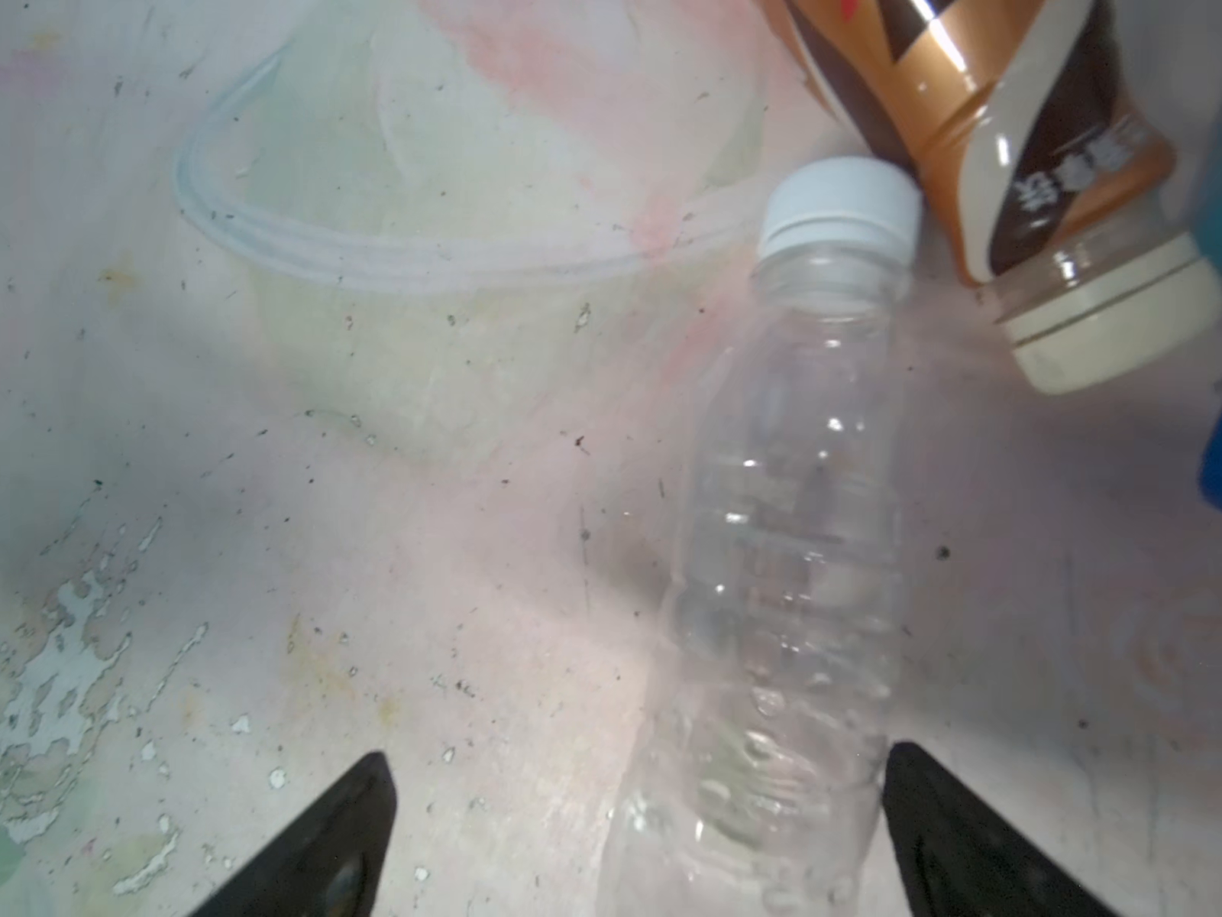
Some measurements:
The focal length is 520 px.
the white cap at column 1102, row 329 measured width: 1.8 cm
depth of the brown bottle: 9.8 cm
